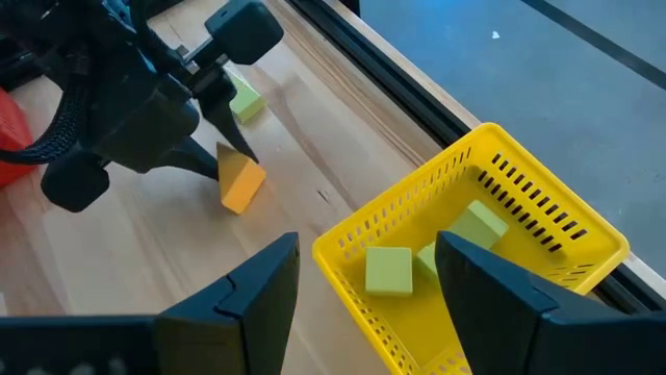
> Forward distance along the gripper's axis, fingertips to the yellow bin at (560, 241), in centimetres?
10.7 centimetres.
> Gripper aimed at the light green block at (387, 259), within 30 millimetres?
No.
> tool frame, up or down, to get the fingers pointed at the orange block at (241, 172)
Down.
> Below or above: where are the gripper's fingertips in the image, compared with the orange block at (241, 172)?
Below.
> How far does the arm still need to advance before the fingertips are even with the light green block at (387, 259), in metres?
0.100 metres.
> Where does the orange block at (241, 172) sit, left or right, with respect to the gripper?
Left.
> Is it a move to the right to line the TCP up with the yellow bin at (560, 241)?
Yes.
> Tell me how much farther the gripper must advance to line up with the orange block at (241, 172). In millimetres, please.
168 millimetres.
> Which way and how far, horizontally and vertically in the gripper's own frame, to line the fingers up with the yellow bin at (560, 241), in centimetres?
13.9 centimetres to the right; 5.8 centimetres down.
